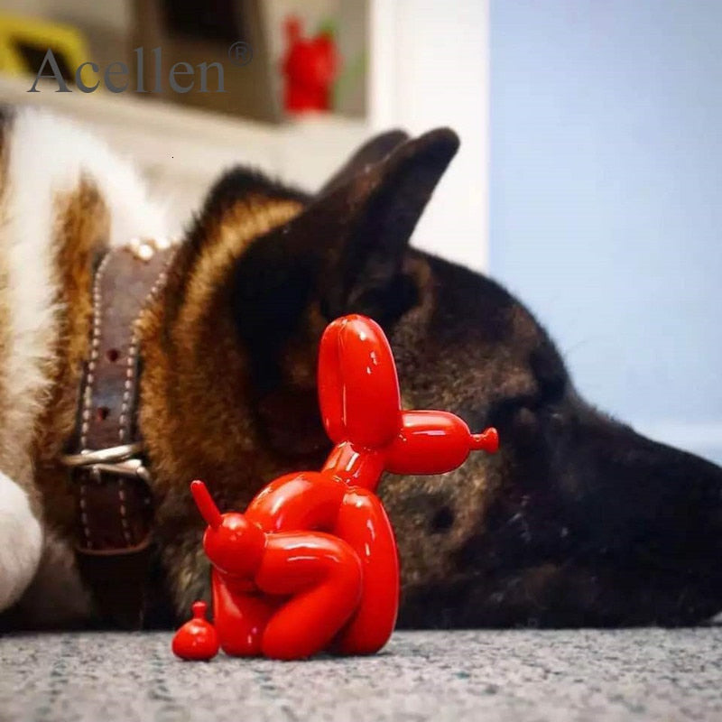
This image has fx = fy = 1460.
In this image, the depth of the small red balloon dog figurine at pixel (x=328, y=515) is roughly 704 millimeters.
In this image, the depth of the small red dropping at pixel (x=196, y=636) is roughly 693 millimeters.
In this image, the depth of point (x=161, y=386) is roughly 847 millimeters.
